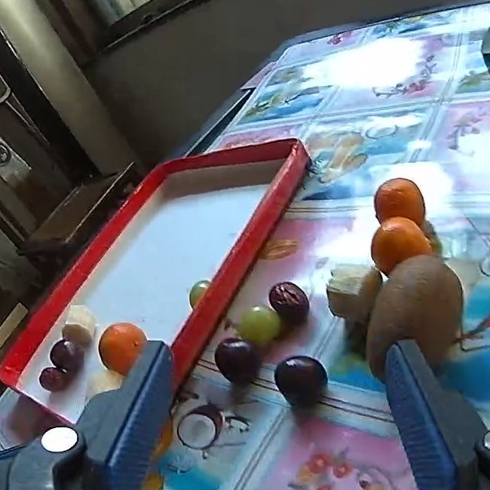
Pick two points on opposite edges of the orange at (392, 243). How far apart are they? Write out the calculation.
True size ≈ 3.1 cm
Edges: (370, 254), (422, 230)
Size in pixels = √((422 - 370)² + (254 - 230)²) = 57 px
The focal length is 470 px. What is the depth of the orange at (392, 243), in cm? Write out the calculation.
Depth = focal length · true size / size in pixels = 470 · 3.1 / 57 = 25.6 cm
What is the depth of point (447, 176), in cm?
30.7
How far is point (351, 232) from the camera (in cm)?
31.4
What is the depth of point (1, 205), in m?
1.547
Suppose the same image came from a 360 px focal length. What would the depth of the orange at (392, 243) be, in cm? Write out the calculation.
Depth = focal length · true size / size in pixels = 360 · 3.1 / 57 = 19.6 cm
